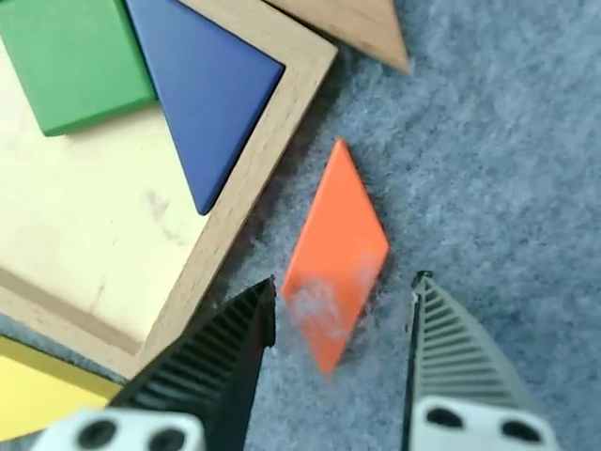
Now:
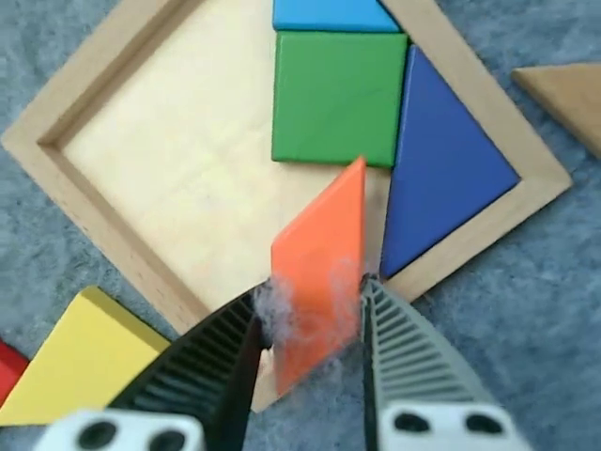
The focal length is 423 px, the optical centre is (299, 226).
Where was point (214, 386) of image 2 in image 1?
on the gripper
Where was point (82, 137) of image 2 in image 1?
out of view
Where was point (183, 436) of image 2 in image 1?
on the gripper
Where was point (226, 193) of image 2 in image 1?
[33, 180]
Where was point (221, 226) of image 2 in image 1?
[43, 215]
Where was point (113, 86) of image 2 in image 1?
out of view
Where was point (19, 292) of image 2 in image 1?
out of view
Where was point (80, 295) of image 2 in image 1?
out of view
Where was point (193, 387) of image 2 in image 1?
on the gripper
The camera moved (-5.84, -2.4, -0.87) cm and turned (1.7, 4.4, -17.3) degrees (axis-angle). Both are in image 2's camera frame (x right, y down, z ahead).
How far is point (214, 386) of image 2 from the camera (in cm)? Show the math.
Match in image 1: it moves with the camera, so can't triangulate
Depth ≈ 8.7 cm
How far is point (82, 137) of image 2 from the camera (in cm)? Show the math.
Match in image 1: out of view, so can't triangulate
Depth ≈ 13.1 cm
